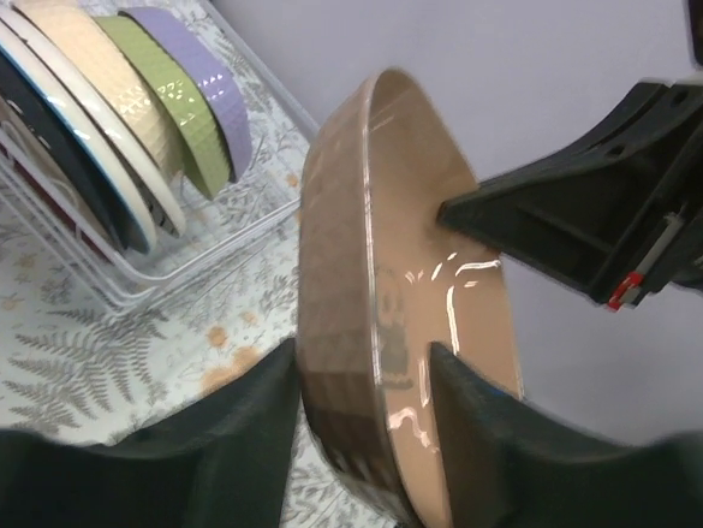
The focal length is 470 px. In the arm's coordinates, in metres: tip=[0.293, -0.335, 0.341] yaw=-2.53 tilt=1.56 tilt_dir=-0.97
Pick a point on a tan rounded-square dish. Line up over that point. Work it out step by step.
Tan rounded-square dish: at (393, 283)
Spot straight below the gripper: (89, 525)
Gap right in the image ≈ 0.023 m
Gap up in the image ≈ 0.046 m
Image right, in the arm's axes = (cos(yaw), sin(yaw)) = (cos(-2.53), sin(-2.53)) = (-0.819, -0.574)
Image up, in the arm's axes = (-sin(yaw), cos(yaw)) = (0.574, -0.819)
Move = gap right × image right + gap up × image up = 0.023 × (-0.819, -0.574) + 0.046 × (0.574, -0.819) = (0.008, -0.051) m
Target = tip + move = (0.293, -0.335) + (0.008, -0.051) = (0.301, -0.386) m
Distance to move = √(0.008² + (-0.051)²) = 0.052 m
Lined up before the move (within 0.02 m)? 0.052 ≥ 0.02, so no
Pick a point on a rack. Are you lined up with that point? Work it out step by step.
Rack: at (227, 229)
Spot straight below the gripper: (89, 525)
Gap right in the image ≈ 0.036 m
Gap up in the image ≈ 0.319 m
Image right, in the arm's axes = (cos(yaw), sin(yaw)) = (cos(-2.53), sin(-2.53)) = (-0.819, -0.574)
Image up, in the arm's axes = (-sin(yaw), cos(yaw)) = (0.574, -0.819)
Move = gap right × image right + gap up × image up = 0.036 × (-0.819, -0.574) + 0.319 × (0.574, -0.819) = (0.154, -0.282) m
Target = tip + move = (0.293, -0.335) + (0.154, -0.282) = (0.447, -0.617) m
Distance to move = √(0.154² + (-0.282)²) = 0.321 m
Lined up (within 0.02 m)? 0.321 ≥ 0.02, so no
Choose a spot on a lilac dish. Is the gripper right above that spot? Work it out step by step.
Lilac dish: at (219, 89)
Spot straight below the gripper: (89, 525)
Gap right in the image ≈ -0.053 m (as if seen from straight overhead; perspective puts the point's pixel right of the landing spot)
Gap up in the image ≈ 0.268 m
Image right, in the arm's axes = (cos(yaw), sin(yaw)) = (cos(-2.53), sin(-2.53)) = (-0.819, -0.574)
Image up, in the arm's axes = (-sin(yaw), cos(yaw)) = (0.574, -0.819)
Move = gap right × image right + gap up × image up = -0.053 × (-0.819, -0.574) + 0.268 × (0.574, -0.819) = (0.197, -0.189) m
Target = tip + move = (0.293, -0.335) + (0.197, -0.189) = (0.490, -0.524) m
Distance to move = √(0.197² + (-0.189)²) = 0.273 m
Lined up (within 0.02 m)? 0.273 ≥ 0.02, so no
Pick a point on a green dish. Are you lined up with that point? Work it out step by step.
Green dish: at (208, 168)
Spot straight below the gripper: (89, 525)
Gap right in the image ≈ -0.031 m (as if seen from straight overhead; perspective puts the point's pixel right of the landing spot)
Gap up in the image ≈ 0.238 m
Image right, in the arm's axes = (cos(yaw), sin(yaw)) = (cos(-2.53), sin(-2.53)) = (-0.819, -0.574)
Image up, in the arm's axes = (-sin(yaw), cos(yaw)) = (0.574, -0.819)
Move = gap right × image right + gap up × image up = -0.031 × (-0.819, -0.574) + 0.238 × (0.574, -0.819) = (0.162, -0.177) m
Target = tip + move = (0.293, -0.335) + (0.162, -0.177) = (0.455, -0.512) m
Distance to move = √(0.162² + (-0.177)²) = 0.240 m
Lined up (within 0.02 m)? 0.240 ≥ 0.02, so no
